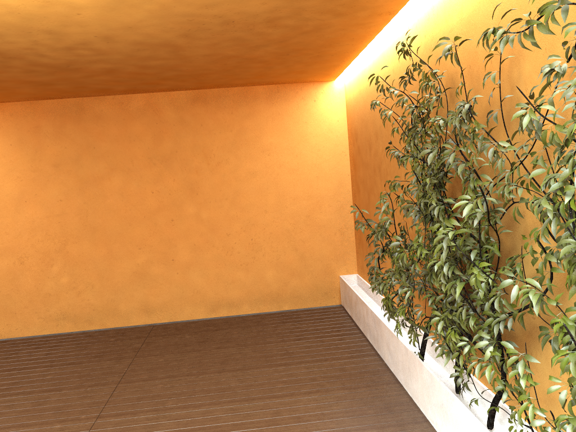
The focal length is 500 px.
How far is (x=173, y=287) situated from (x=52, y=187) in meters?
2.00

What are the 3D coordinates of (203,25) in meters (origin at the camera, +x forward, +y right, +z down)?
(3.76, -0.64, -1.44)

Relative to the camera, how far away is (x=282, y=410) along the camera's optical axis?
3.88m

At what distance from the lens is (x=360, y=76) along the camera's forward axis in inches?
224

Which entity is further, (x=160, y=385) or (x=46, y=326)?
(x=46, y=326)

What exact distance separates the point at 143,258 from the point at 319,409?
3.56 metres

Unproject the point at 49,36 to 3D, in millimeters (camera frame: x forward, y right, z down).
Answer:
(3738, -1785, -1343)

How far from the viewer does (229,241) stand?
6619 millimetres

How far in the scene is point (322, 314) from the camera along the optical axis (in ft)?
20.9

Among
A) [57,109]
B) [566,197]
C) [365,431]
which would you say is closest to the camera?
[566,197]

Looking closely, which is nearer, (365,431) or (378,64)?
(365,431)

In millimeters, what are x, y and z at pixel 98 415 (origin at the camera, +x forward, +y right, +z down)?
(4044, -1539, 1621)

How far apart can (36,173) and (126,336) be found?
7.78 feet

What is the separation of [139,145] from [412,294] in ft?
15.1

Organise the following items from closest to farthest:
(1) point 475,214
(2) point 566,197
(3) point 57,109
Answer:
(2) point 566,197, (1) point 475,214, (3) point 57,109

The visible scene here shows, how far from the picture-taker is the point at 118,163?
6418 mm

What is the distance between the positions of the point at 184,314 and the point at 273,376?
96.4 inches

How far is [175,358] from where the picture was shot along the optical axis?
523 cm

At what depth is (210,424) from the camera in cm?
375

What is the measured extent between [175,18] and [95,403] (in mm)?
3214

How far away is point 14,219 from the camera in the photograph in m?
6.37

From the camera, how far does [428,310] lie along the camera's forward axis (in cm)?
409
